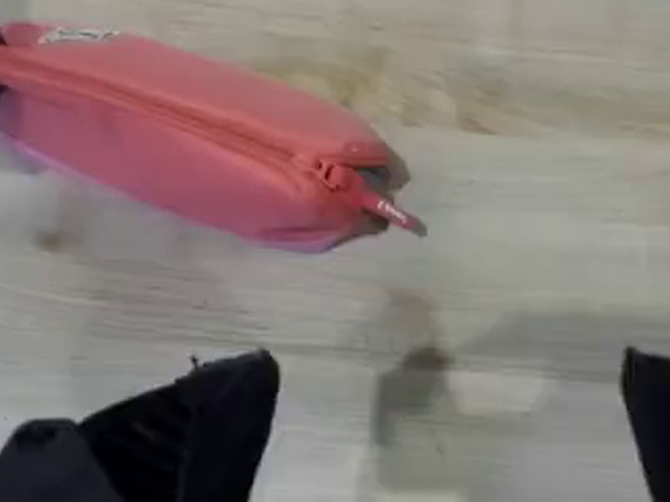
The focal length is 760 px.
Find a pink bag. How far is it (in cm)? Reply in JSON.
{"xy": [202, 137], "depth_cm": 34.9}
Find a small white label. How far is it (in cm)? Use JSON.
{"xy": [65, 34], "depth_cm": 36.7}
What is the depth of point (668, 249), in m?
0.432
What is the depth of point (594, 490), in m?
0.423
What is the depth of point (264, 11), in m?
0.442
